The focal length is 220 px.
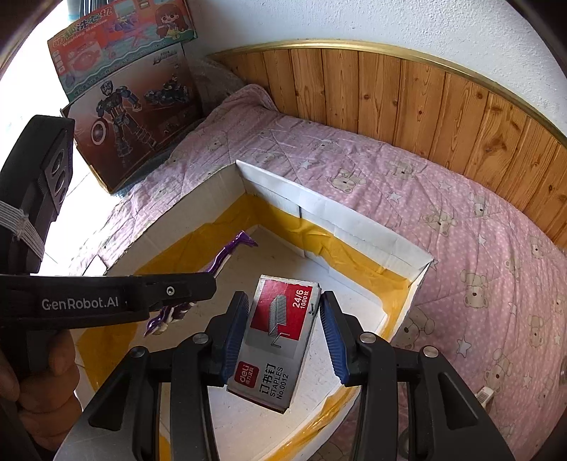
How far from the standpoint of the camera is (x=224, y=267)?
0.956ft

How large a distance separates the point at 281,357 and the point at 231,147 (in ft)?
1.631

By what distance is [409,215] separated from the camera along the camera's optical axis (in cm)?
30.2

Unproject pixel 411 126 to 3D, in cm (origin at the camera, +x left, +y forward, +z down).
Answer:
(-27.1, 35.6, -24.0)

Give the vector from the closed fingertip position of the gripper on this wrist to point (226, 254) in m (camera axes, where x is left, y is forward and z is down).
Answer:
(0.046, 0.041, -0.026)

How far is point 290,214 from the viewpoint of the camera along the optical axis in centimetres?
22.9

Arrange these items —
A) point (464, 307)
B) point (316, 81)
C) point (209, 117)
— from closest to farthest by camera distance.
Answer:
point (464, 307) → point (316, 81) → point (209, 117)

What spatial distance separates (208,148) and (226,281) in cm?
37.6

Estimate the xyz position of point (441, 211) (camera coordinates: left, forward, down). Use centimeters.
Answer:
(-26.5, 29.6, -4.9)

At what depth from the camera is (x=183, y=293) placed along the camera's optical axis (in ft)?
0.388

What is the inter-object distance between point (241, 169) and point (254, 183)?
0.89 inches

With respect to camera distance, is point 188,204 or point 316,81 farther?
point 316,81

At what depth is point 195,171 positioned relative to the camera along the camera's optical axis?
45.2cm

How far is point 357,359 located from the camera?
6.9cm

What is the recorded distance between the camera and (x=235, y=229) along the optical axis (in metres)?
0.289

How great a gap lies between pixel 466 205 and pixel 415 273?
0.933 feet

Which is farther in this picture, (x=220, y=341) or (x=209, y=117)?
(x=209, y=117)

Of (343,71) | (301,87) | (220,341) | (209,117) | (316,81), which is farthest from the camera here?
(209,117)

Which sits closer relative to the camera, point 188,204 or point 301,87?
point 188,204

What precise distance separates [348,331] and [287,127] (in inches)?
21.06

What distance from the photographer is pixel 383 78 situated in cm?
31.5

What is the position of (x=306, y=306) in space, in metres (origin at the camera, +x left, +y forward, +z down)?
(-0.012, 0.108, 0.034)

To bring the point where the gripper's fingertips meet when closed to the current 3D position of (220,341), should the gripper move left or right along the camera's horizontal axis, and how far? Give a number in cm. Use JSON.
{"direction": "left", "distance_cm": 2.6}

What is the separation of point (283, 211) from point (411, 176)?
0.934ft

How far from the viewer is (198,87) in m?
0.578

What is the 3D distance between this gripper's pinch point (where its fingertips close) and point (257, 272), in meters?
0.153

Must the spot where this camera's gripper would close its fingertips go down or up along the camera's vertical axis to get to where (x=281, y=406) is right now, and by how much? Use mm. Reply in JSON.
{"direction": "down", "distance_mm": 41}
